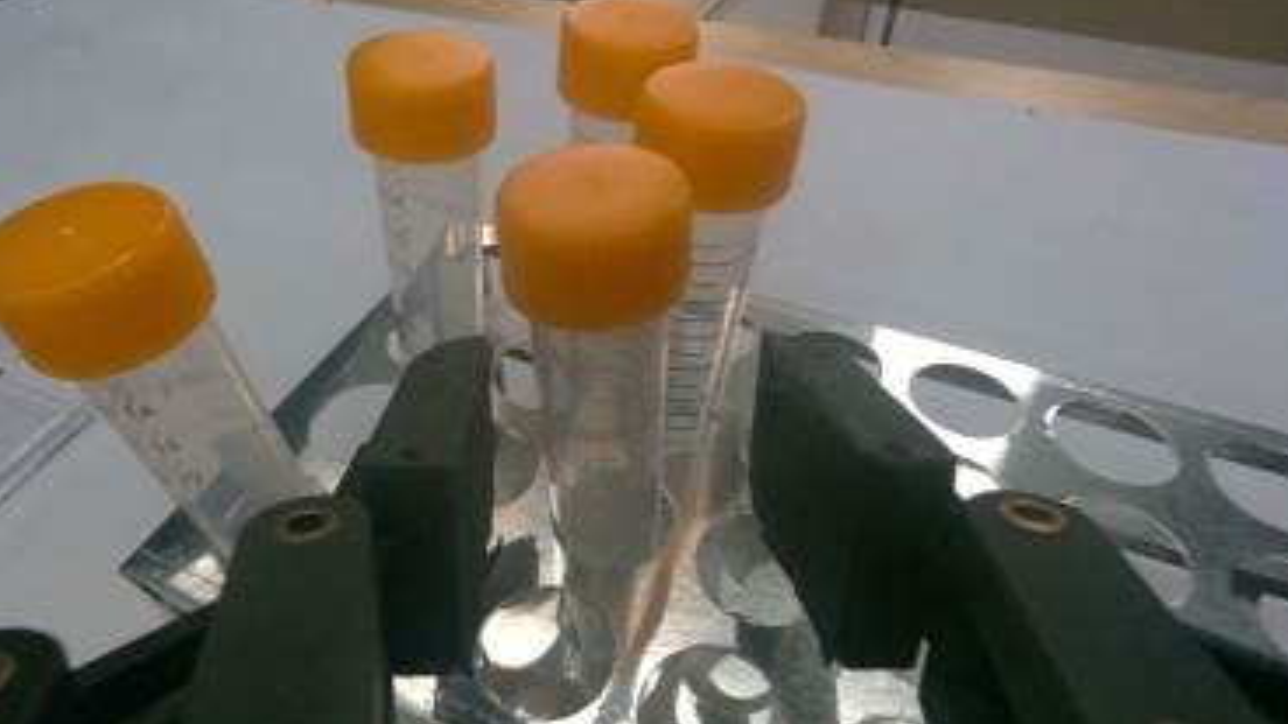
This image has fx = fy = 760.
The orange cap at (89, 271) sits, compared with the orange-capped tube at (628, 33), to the left in the photo.
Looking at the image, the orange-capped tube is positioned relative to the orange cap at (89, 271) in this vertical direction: up.
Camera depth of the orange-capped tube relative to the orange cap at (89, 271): farther.
